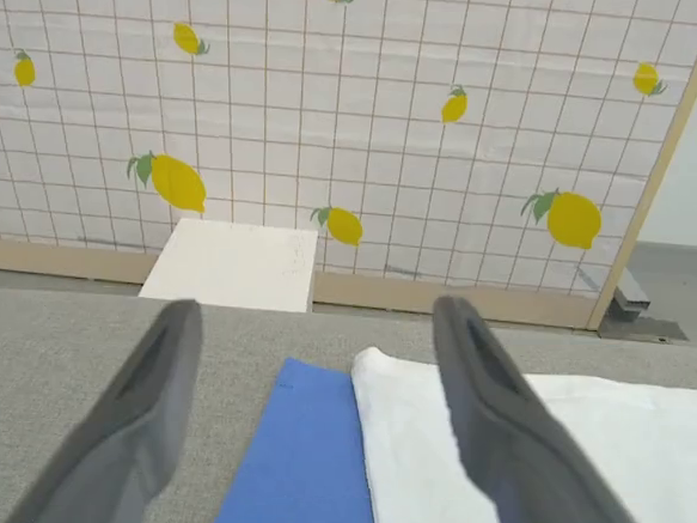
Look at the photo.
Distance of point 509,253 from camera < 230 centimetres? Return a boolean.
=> true
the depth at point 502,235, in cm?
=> 93 centimetres
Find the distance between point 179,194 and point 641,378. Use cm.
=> 70 centimetres
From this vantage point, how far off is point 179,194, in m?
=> 0.90 metres
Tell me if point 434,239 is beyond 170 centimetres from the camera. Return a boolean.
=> false
